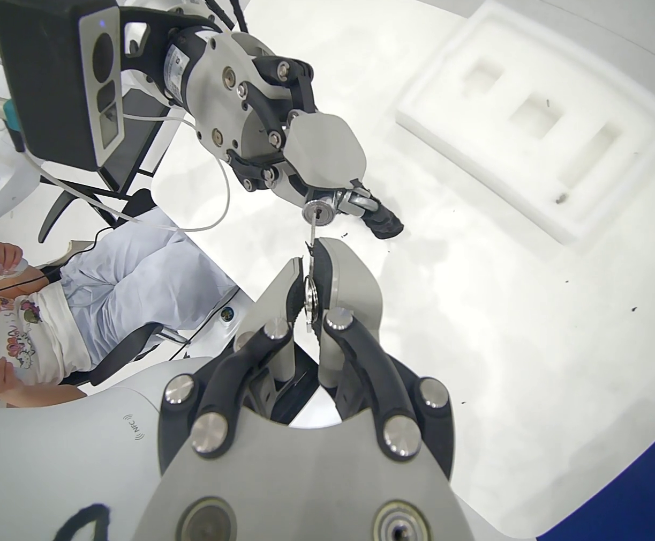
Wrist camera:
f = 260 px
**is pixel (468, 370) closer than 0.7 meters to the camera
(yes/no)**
Yes.

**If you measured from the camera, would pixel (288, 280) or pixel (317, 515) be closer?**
Pixel (317, 515).

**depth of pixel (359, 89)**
0.429 meters.

